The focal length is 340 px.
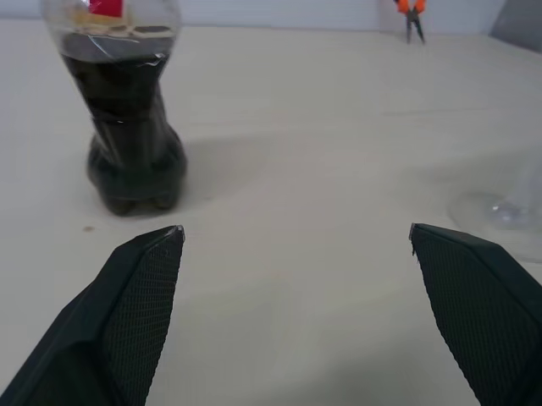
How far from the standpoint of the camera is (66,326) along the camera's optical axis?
0.058 metres

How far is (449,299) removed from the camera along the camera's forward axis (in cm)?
8.2

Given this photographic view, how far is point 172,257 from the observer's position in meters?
0.091

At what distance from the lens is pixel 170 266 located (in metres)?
0.089

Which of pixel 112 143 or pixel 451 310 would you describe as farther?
pixel 112 143

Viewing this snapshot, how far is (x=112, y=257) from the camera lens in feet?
0.242

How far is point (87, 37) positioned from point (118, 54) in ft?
0.046

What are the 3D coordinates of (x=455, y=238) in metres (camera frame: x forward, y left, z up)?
(0.081, -0.045, -0.008)

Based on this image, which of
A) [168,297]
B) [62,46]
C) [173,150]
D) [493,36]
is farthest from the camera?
[493,36]

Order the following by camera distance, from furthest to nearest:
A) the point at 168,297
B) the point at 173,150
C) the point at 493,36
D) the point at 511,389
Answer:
the point at 493,36 > the point at 173,150 > the point at 168,297 > the point at 511,389

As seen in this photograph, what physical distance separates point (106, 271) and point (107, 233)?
12.4 cm

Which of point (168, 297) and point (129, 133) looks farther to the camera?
point (129, 133)

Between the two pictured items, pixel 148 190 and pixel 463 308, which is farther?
pixel 148 190

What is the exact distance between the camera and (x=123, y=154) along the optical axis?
17.3cm

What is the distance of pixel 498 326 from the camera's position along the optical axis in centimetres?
6.5

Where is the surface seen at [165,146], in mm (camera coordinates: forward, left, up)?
(189, 59, 34)

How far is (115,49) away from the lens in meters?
0.139

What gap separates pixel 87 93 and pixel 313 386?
0.518 feet

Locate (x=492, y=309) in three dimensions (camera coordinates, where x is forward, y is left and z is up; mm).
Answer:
(67, -45, -21)

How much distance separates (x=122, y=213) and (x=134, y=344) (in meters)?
0.142

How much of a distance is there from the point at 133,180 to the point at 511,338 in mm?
175

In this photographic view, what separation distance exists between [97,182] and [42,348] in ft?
0.474

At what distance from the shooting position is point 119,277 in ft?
0.220
